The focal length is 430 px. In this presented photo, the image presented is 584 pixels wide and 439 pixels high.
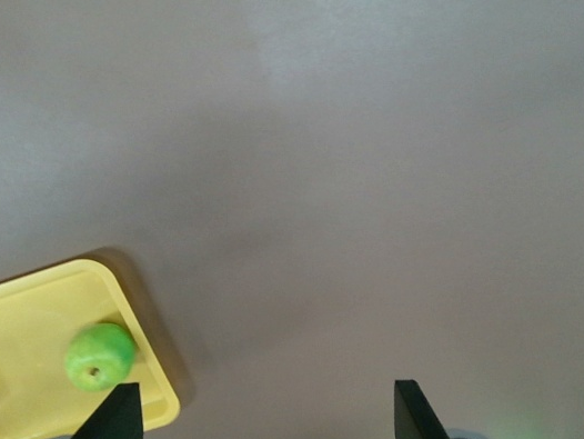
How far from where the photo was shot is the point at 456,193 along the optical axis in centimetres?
53.3

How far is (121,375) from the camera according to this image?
528 mm

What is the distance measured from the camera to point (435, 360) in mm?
611

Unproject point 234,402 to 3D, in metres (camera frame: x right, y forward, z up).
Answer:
(-0.084, 0.623, -0.270)

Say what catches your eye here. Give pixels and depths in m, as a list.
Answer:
- apple (100, 356): 0.511 m
- tray (6, 331): 0.571 m

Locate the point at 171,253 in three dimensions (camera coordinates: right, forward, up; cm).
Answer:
(-15.2, 54.5, -4.4)

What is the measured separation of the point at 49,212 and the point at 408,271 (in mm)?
457

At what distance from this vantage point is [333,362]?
60.5 centimetres

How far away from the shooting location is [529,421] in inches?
25.80

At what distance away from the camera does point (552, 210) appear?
0.54m

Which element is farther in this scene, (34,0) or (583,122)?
(583,122)

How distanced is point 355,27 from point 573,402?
25.20 inches

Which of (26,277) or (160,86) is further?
(26,277)

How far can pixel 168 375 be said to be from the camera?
603mm

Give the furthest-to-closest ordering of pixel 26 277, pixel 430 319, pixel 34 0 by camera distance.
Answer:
pixel 430 319
pixel 26 277
pixel 34 0

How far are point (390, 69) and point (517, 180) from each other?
21.4 centimetres

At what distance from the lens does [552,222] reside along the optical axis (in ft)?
1.80
